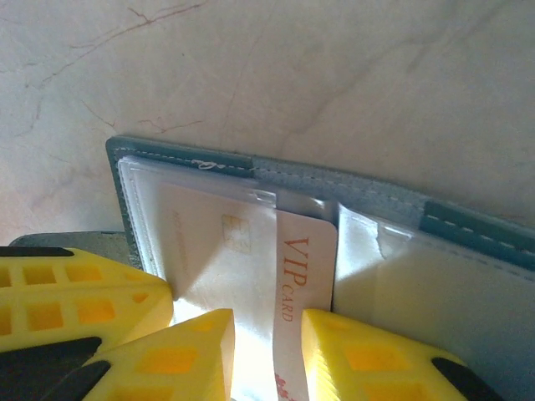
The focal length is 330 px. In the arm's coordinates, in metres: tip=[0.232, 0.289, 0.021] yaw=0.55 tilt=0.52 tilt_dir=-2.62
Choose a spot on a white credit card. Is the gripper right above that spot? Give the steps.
White credit card: at (305, 260)
Spot straight below the gripper: (275, 316)
Error right in the image ≈ 0.009 m
Error up in the image ≈ 0.023 m
Image right, in the arm's axes = (cos(yaw), sin(yaw)) = (cos(0.55), sin(0.55)) = (0.853, 0.523)
Image up, in the arm's axes = (-sin(yaw), cos(yaw)) = (-0.523, 0.853)
Move = error right · image right + error up · image up = 0.009 · (0.853, 0.523) + 0.023 · (-0.523, 0.853) = (-0.004, 0.024) m
New position = tip + move = (0.232, 0.289) + (-0.004, 0.024) = (0.228, 0.313) m
Distance to move = √((-0.004)² + 0.024²) = 0.024 m
Lined up (within 0.02 m)? 0.024 ≥ 0.02, so no
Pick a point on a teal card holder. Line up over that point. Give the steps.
Teal card holder: at (334, 179)
Spot straight below the gripper: (275, 316)
Error right in the image ≈ 0.014 m
Error up in the image ≈ 0.043 m
Image right, in the arm's axes = (cos(yaw), sin(yaw)) = (cos(0.55), sin(0.55)) = (0.853, 0.523)
Image up, in the arm's axes = (-sin(yaw), cos(yaw)) = (-0.523, 0.853)
Move = error right · image right + error up · image up = 0.014 · (0.853, 0.523) + 0.043 · (-0.523, 0.853) = (-0.011, 0.044) m
New position = tip + move = (0.232, 0.289) + (-0.011, 0.044) = (0.221, 0.333) m
Distance to move = √((-0.011)² + 0.044²) = 0.045 m
Lined up before moving (within 0.02 m)? 0.045 ≥ 0.02, so no
